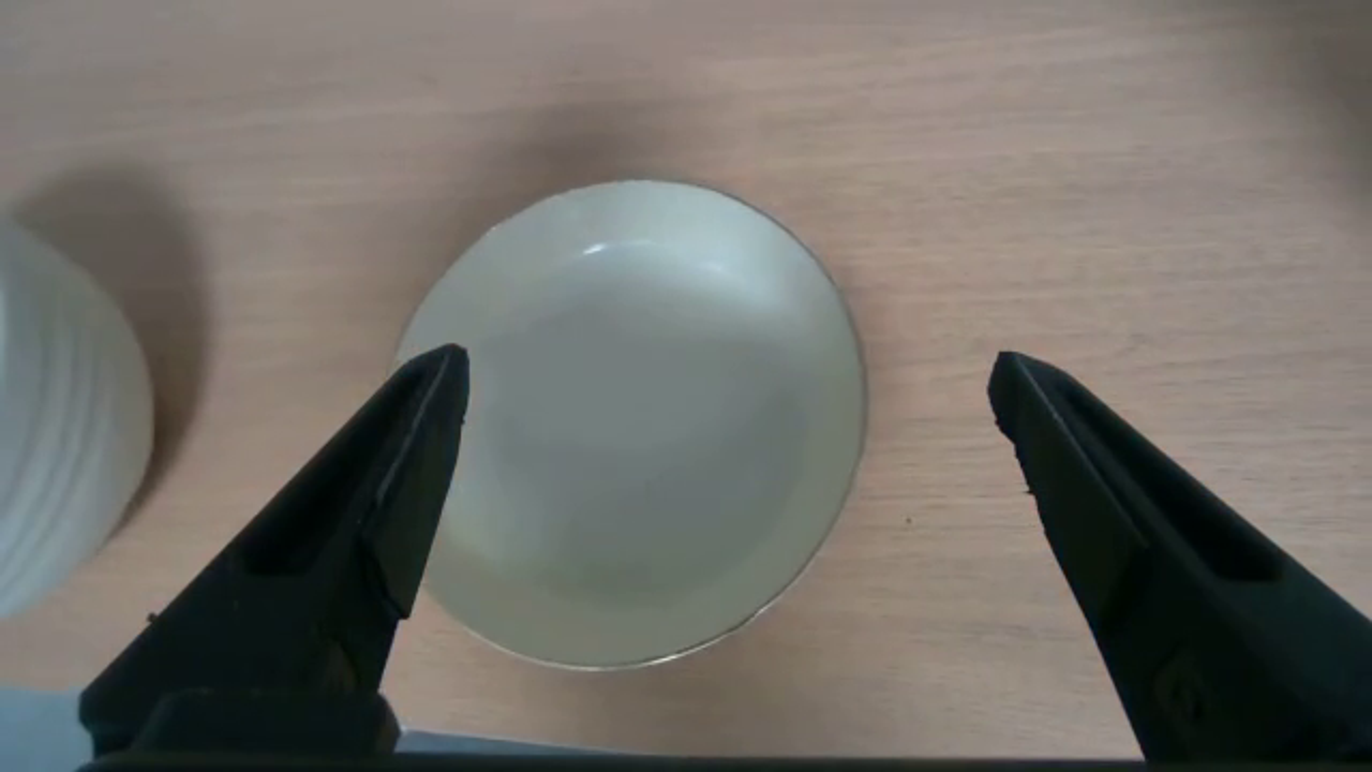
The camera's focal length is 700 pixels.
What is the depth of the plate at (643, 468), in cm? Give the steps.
Real size ~ 14.7 cm
Edges: (606, 185), (669, 657)
Size in the image = sqrt((669 - 606)**2 + (657 - 185)**2) = 476 px
Depth = focal length * real size / size in the image = 700 * 14.7 / 476 = 21.6 cm
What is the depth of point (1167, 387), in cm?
18.1
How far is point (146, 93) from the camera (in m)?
0.33
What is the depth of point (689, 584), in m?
0.19
